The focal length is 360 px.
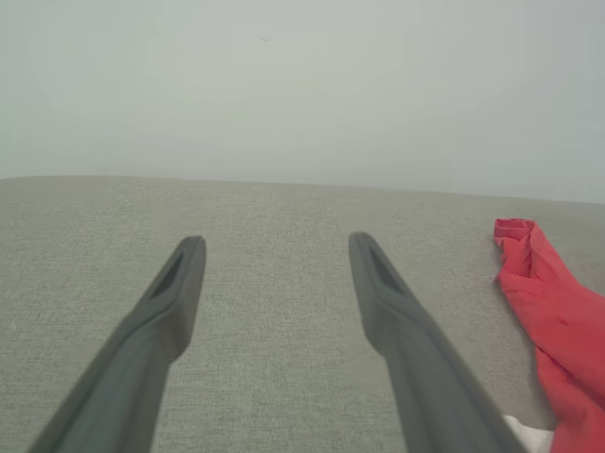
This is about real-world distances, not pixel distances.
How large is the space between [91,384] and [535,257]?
350 mm

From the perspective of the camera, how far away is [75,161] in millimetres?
601

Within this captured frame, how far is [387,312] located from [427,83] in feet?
1.96

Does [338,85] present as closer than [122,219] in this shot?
No

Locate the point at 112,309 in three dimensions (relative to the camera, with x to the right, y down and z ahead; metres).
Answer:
(-0.139, 0.061, 0.261)

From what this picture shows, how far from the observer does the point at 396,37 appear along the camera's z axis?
0.55m

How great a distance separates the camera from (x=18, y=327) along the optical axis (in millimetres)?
241

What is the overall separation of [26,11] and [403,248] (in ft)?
1.95

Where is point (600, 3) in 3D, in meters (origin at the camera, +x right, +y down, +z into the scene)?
(0.467, -0.351, 0.547)

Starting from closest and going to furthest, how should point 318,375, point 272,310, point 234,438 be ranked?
point 234,438, point 318,375, point 272,310

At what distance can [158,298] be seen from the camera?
79 millimetres

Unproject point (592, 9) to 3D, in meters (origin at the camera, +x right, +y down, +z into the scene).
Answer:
(0.456, -0.342, 0.550)

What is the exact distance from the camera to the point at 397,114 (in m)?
0.61

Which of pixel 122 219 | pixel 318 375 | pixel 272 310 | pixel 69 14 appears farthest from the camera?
pixel 69 14

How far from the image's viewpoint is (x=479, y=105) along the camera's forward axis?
2.018 feet

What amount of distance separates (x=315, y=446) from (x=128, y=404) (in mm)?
173

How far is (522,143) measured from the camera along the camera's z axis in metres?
0.66

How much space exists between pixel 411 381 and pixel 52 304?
0.928 feet

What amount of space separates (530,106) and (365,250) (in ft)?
2.24

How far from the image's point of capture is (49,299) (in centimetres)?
26.3

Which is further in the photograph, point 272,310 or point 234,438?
point 272,310

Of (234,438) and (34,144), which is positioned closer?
(234,438)

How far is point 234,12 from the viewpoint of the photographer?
0.51 metres
